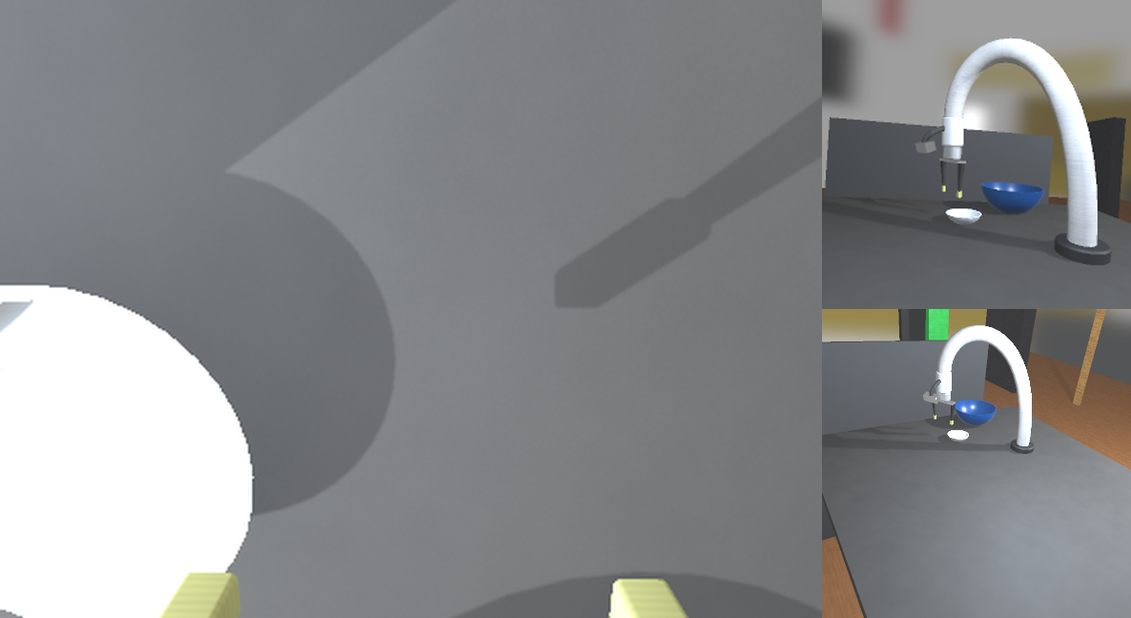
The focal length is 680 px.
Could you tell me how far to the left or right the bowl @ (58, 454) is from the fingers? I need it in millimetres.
left by 89
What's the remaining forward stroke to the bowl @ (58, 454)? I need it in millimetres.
44
